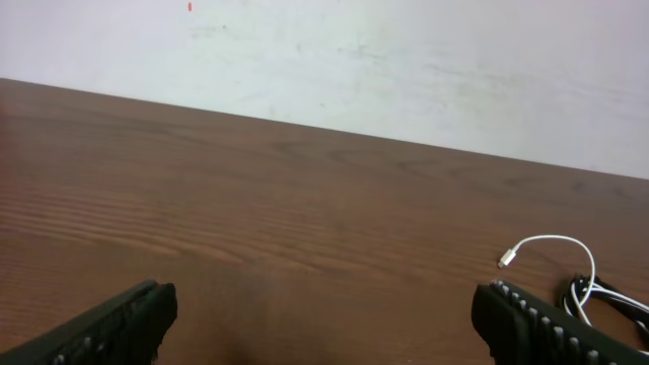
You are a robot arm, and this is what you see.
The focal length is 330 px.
How much farther off is pixel x=414, y=92 than pixel x=344, y=268? Tell me briefly.
Seen from the camera, pixel x=414, y=92 lies further off than pixel x=344, y=268 by about 24.2 cm.
How much farther off is pixel x=306, y=92 than pixel x=335, y=343? Tell me briefly.
Seen from the camera, pixel x=306, y=92 lies further off than pixel x=335, y=343 by about 30.7 cm.
How much farther off is pixel x=204, y=247 than pixel x=407, y=349? Tell me briefly.
Seen from the camera, pixel x=204, y=247 lies further off than pixel x=407, y=349 by about 5.3 cm.
Pixel x=375, y=309 — depth? Tell me briefly.
Seen from the camera, pixel x=375, y=309 lies at a depth of 29.2 cm.
how far pixel x=375, y=309 from pixel x=204, y=247
Tell me briefly.
distance from pixel x=375, y=309 to pixel x=204, y=247 is roughly 17.1 cm
